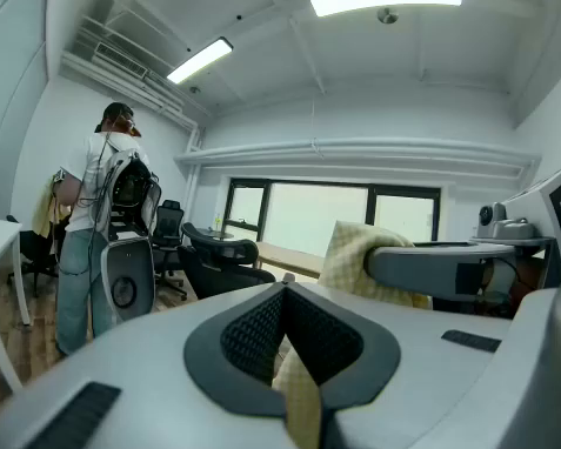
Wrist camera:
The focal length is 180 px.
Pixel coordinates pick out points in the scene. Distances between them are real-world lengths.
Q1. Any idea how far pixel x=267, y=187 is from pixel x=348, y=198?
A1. approximately 153 centimeters

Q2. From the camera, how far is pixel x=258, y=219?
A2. approximately 346 centimeters

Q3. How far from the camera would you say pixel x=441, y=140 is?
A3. approximately 138 centimeters

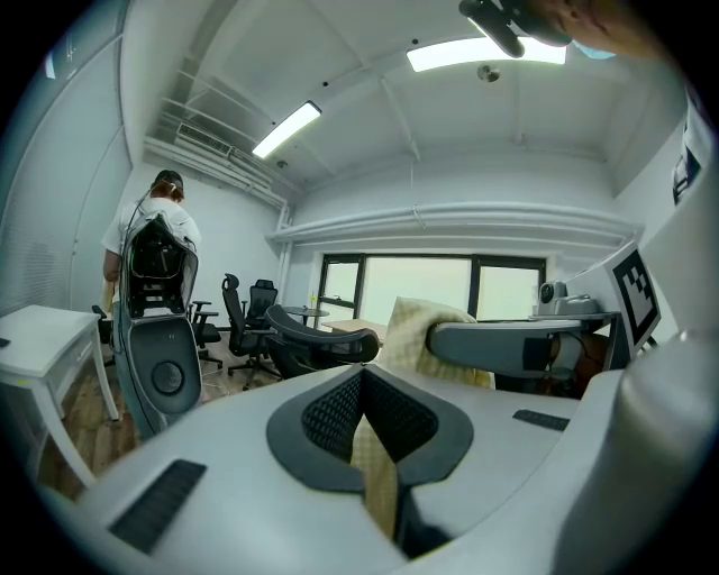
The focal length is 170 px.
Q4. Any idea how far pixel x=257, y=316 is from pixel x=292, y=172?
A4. approximately 315 centimeters

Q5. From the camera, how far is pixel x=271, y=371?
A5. approximately 182 centimeters

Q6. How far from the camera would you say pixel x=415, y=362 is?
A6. approximately 11 centimeters

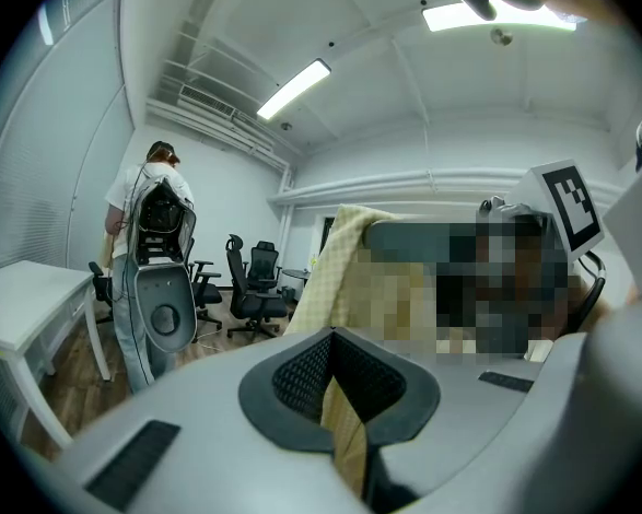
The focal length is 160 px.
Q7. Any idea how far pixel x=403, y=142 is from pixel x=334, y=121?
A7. approximately 133 centimeters

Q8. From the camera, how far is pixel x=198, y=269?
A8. approximately 195 centimeters

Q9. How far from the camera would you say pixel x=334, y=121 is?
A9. approximately 250 centimeters

